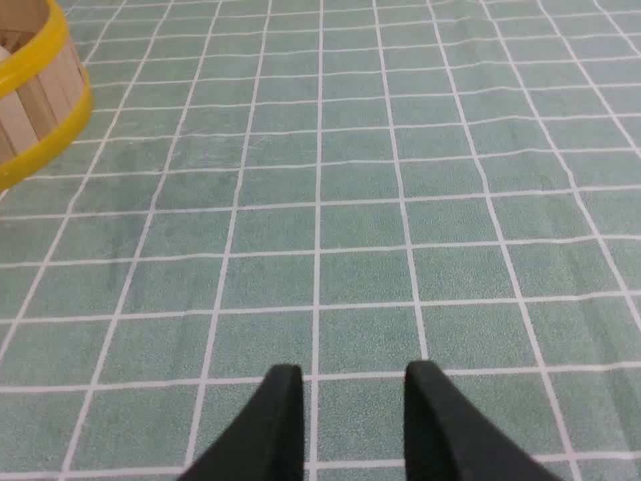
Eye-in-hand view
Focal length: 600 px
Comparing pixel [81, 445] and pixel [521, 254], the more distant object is pixel [521, 254].
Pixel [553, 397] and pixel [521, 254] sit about 8.5 cm from each other.
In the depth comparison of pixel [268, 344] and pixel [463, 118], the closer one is pixel [268, 344].
